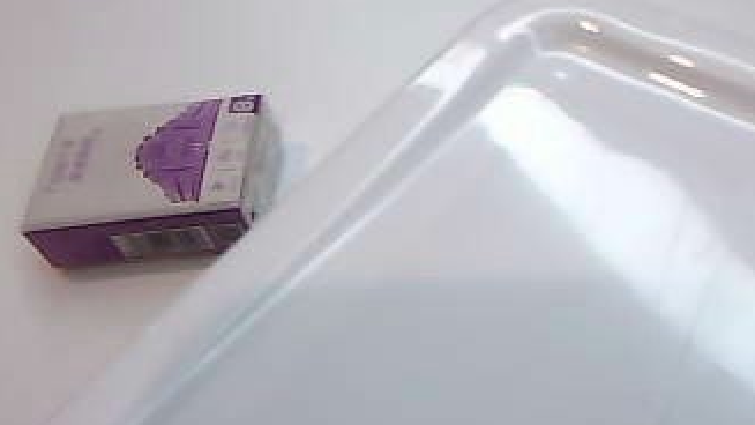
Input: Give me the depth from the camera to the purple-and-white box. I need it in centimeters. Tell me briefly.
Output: Estimated at 34.4 cm.
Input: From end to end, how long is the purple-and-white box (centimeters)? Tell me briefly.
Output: About 7.6 cm.
